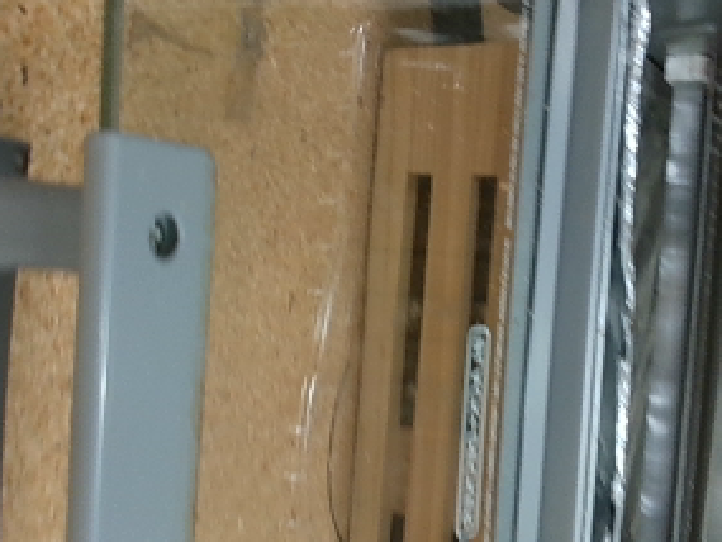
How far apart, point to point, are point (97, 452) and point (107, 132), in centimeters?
Somewhere around 4.5 centimeters.
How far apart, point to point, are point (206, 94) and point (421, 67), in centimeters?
Somewhere around 9.3 centimeters.
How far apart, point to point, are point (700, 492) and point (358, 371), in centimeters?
Somewhere around 26.5 centimeters.
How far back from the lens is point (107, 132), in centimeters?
Estimated at 10.8 centimeters.
